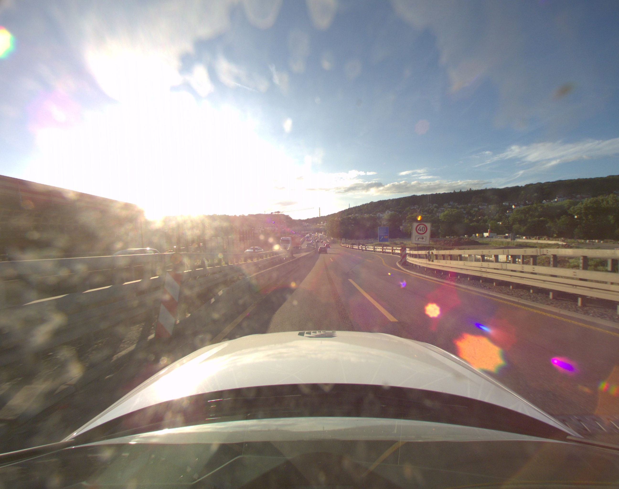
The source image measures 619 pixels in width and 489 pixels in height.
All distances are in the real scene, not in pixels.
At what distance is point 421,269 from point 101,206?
2756 centimetres

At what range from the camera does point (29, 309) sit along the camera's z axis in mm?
2510

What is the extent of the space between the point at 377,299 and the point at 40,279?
21.4ft

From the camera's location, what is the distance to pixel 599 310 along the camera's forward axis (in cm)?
505

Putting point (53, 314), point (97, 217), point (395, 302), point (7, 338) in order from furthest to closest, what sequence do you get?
point (97, 217) → point (395, 302) → point (53, 314) → point (7, 338)

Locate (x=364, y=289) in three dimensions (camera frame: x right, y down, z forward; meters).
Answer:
(1.79, 1.63, 8.25)

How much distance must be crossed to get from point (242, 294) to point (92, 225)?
83.1ft

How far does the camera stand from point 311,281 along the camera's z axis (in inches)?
399

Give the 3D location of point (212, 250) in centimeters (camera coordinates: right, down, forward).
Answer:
(-1968, 145, 4503)

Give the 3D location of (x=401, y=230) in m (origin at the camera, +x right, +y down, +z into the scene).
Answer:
(6.47, -0.93, 17.12)

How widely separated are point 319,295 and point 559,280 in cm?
607

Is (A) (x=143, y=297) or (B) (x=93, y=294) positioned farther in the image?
(A) (x=143, y=297)

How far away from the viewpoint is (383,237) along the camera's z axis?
149 ft

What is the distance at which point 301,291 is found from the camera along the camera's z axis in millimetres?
8000

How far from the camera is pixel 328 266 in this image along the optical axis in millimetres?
18007

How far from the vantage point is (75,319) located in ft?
9.74

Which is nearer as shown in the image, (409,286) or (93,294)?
(93,294)

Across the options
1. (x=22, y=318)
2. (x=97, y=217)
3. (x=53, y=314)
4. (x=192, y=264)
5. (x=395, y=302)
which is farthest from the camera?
(x=97, y=217)

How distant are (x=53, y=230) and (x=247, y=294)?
78.2 ft

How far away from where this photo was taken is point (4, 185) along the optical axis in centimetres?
1452

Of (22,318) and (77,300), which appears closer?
(22,318)

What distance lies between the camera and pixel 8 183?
14.7 meters

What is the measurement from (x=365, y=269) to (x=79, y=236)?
25942mm
